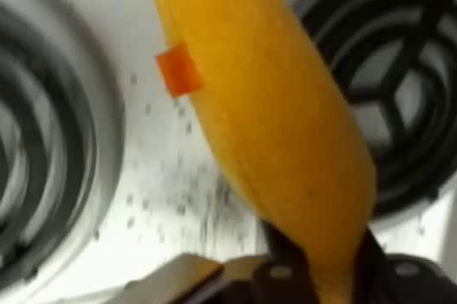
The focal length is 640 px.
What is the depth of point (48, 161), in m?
0.215
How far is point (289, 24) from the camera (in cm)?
14.3
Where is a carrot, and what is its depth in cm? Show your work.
Location: (264, 79)
Edges: (203, 136), (322, 59)
Apparent size = sqrt((322 - 203)^2 + (136 - 59)^2) = 142 px
True size: about 3.3 cm
Depth = focal length * true size / apparent size = 640 * 3.3 / 142 = 14.9 cm
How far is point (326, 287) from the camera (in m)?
0.151
